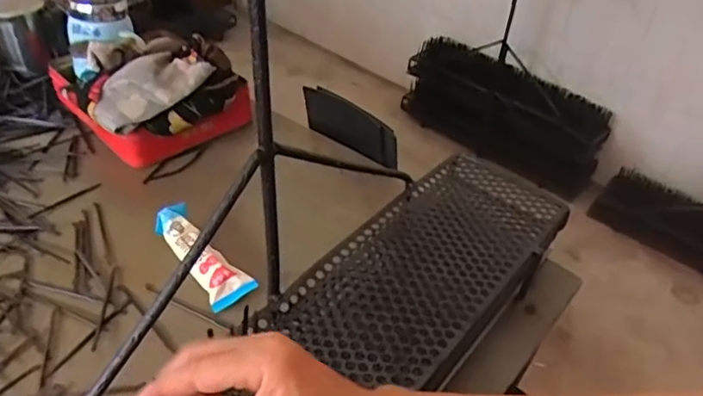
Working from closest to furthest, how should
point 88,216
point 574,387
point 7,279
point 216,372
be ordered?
point 216,372, point 7,279, point 88,216, point 574,387

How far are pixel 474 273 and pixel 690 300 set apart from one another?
3.747 ft

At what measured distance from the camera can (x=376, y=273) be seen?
515 mm

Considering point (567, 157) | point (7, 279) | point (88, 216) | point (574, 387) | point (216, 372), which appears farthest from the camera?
point (567, 157)

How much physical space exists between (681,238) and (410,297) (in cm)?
123.2

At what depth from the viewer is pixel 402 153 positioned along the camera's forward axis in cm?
179.7

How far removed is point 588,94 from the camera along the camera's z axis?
1.637m

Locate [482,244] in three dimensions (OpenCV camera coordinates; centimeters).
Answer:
(12.9, 4.5, 56.1)

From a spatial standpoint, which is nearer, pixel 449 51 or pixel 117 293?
pixel 117 293

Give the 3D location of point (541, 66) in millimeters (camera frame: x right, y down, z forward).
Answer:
(555, -384, 1662)

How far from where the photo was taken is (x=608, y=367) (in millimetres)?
1272

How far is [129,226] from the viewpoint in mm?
652

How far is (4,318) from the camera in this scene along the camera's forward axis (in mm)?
538

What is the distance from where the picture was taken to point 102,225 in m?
0.648

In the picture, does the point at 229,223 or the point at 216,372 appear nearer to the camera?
the point at 216,372

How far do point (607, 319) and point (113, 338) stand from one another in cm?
116.3

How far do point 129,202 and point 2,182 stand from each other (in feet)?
0.533

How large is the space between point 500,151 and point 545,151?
0.445 feet

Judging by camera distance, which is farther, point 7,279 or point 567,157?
point 567,157

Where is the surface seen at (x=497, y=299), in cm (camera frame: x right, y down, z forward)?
(13.1, 9.1, 51.0)

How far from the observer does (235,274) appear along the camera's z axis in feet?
1.892

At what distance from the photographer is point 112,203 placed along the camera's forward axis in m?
0.684

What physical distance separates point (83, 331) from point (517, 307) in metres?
0.431
